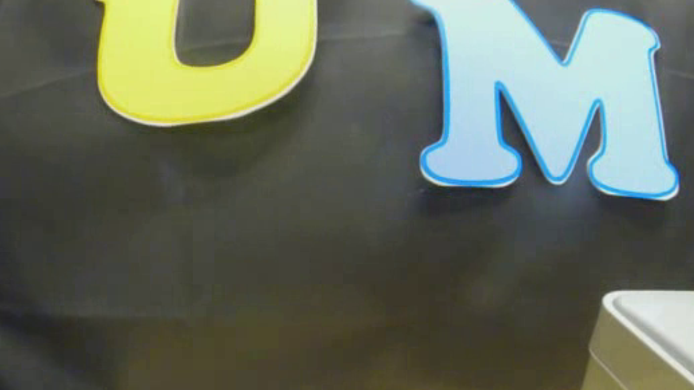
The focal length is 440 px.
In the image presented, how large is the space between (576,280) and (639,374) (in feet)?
1.007

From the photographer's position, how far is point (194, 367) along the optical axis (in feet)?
1.747

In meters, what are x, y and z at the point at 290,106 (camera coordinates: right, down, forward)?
(-0.067, -0.126, 0.512)

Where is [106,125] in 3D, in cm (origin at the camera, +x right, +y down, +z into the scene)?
(-31.7, -12.7, 50.7)

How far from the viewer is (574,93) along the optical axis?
1.653 feet

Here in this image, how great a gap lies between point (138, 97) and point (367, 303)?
0.437 meters

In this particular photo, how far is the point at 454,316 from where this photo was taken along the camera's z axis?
524 mm

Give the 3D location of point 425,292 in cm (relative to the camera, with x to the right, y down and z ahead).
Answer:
(10.2, 13.9, 52.3)

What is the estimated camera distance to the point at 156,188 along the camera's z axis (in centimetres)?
51.4

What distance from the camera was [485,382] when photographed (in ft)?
1.749

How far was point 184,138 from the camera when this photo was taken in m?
0.510

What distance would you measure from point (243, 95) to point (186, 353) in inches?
16.01

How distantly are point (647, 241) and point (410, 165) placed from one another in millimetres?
371

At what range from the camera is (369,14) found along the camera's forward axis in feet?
1.715

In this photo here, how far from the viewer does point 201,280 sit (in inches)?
20.58

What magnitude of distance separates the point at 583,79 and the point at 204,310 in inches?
24.92

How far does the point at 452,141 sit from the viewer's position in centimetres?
50.6

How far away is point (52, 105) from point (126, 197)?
21.4cm
